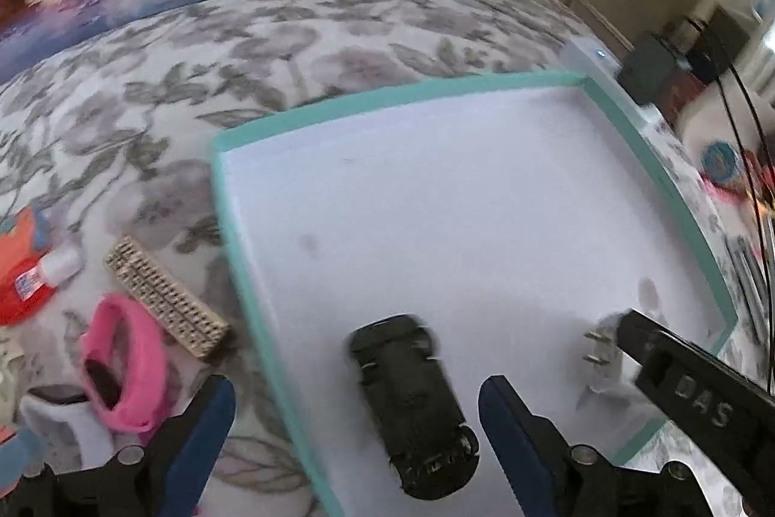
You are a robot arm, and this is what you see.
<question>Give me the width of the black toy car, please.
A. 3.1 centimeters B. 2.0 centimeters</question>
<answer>A.</answer>
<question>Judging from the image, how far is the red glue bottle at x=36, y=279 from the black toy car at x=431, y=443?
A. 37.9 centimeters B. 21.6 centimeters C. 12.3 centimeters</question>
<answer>B.</answer>
